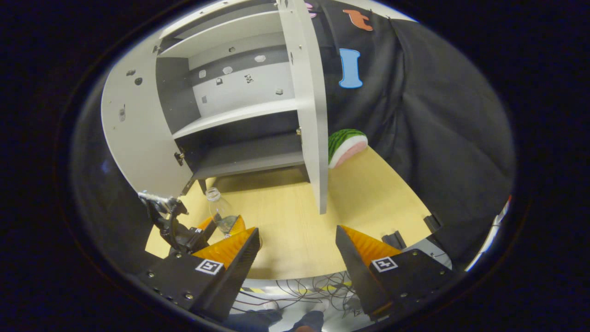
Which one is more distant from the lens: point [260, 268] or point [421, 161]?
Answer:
point [421, 161]
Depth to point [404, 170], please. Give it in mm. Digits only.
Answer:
897
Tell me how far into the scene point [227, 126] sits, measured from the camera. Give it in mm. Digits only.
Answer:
665
